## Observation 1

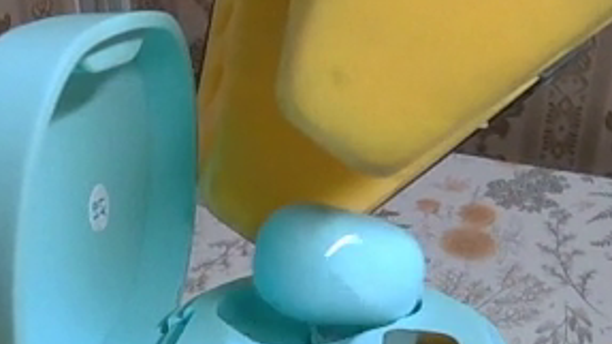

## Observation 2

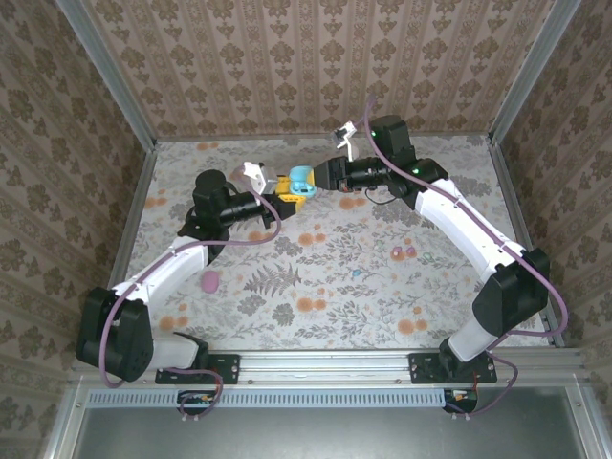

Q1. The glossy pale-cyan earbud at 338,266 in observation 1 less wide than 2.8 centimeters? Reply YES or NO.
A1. YES.

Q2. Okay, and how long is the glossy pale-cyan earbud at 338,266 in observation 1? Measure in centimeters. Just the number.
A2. 2.0

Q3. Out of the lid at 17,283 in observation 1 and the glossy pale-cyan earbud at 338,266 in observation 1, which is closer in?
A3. lid

